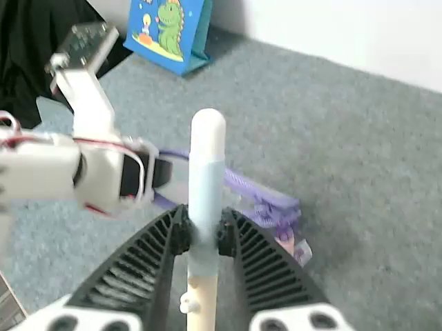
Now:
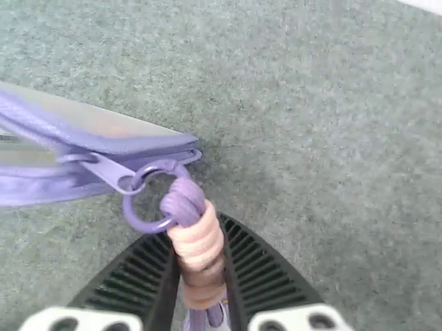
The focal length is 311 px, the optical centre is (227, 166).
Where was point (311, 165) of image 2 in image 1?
[389, 228]
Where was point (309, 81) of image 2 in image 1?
[388, 163]
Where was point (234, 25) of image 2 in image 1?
[327, 118]
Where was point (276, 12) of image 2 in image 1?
[361, 109]
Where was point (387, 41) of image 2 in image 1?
out of view
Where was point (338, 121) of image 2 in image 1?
[412, 196]
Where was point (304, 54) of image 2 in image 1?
[384, 142]
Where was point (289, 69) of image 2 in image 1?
[371, 153]
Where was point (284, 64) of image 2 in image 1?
[367, 148]
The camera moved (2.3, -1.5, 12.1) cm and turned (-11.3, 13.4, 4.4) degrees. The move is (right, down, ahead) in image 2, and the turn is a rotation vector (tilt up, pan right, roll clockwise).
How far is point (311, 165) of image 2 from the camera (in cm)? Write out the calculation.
In image 1: (389, 228)
Lens distortion: small
With the camera's turn undone = (389, 228) rotated by (11.3, -13.4, -4.4) degrees = (305, 154)
Shift in y = 154 − 165 = -11 px
Pixels from centre = 154 − 166 = -12 px
Depth = (focal length × move down − pixels from centre × move ahead) / shift = (311 × (-1.5) − (-12) × 12.1) / (-11) = (-466.5 − (-145.2)) / (-11) = -321.3 / (-11) = 29.2 cm
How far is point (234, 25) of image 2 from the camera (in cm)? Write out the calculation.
In image 1: (327, 118)
Lens distortion: small
With the camera's turn undone = (327, 118) rotated by (11.3, -13.4, -4.4) degrees = (248, 51)
Shift in y = 51 − 25 = 26 px
Pixels from centre = 51 − 166 = -115 px
Depth = (focal length × move down − pixels from centre × move ahead) / shift = (311 × (-1.5) − (-115) × 12.1) / 26 = (-466.5 − (-1391.5)) / 26 = 925 / 26 = 35.6 cm
